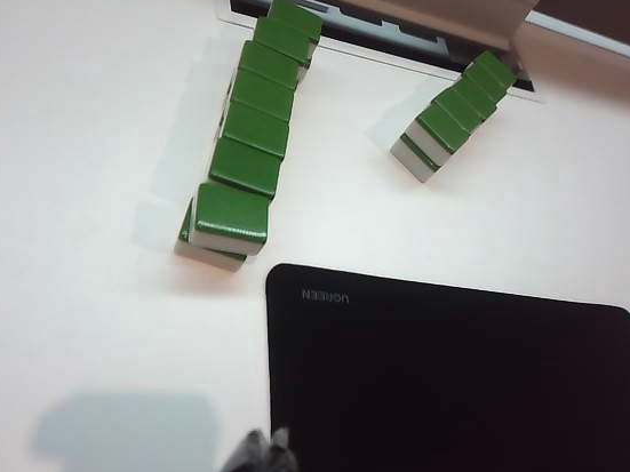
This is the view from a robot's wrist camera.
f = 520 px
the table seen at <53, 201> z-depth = 12.3 in
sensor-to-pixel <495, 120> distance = 22.3 in
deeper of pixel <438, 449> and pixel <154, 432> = pixel <438, 449>
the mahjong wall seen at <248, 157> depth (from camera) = 13.2 in
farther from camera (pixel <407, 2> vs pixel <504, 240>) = pixel <407, 2>
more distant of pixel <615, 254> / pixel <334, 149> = pixel <615, 254>
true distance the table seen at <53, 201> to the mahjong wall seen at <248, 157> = 4.7 in
